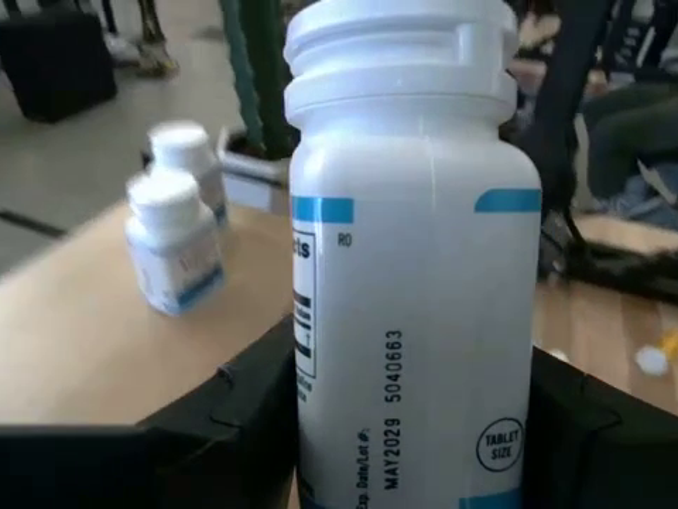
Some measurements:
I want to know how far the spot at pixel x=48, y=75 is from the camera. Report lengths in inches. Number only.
108.6
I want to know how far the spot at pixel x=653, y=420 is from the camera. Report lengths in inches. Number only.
2.3
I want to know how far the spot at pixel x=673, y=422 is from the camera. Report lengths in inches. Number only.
2.3
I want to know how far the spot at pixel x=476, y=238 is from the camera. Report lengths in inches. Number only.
2.5
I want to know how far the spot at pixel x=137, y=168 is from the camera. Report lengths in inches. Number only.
99.6
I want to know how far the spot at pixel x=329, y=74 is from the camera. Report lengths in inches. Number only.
2.6
